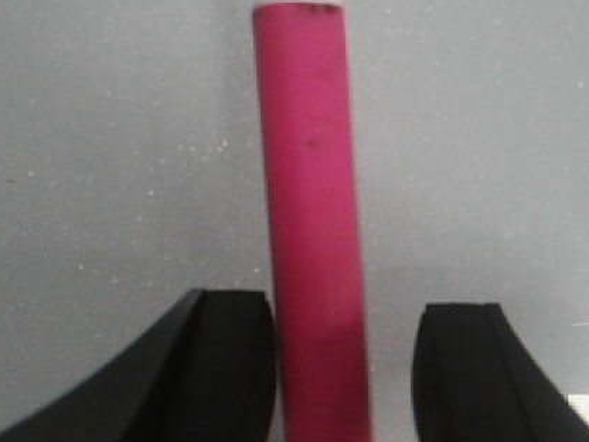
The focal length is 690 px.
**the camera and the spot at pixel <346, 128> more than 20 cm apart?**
no

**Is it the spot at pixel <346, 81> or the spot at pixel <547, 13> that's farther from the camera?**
the spot at pixel <547, 13>

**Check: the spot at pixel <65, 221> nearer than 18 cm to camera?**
yes

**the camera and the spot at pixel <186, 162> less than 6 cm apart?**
no

